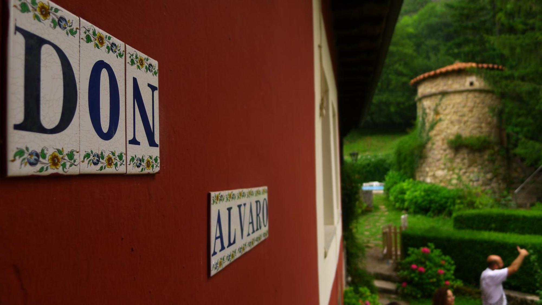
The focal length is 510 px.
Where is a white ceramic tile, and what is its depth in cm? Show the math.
Position in the image: (102, 102)
Opposite edges: (98, 28), (104, 172)
Apparent size = √((104 − 98)² + (172 − 28)²) = 144 px
Actual size ≈ 14.5 cm
Distance = focal length × actual size / apparent size = 510 × 14.5 / 144 = 51.4 cm
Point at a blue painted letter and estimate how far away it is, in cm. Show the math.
Position in the image: (96, 100)
Opposite edges: (100, 60), (106, 140)
Apparent size = √((106 − 100)² + (140 − 60)²) = 80 px
Actual size ≈ 8.0 cm
Distance = focal length × actual size / apparent size = 510 × 8.0 / 80 = 51.0 cm
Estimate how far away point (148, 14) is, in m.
0.53
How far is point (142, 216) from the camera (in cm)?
52.7
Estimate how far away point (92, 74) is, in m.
0.51
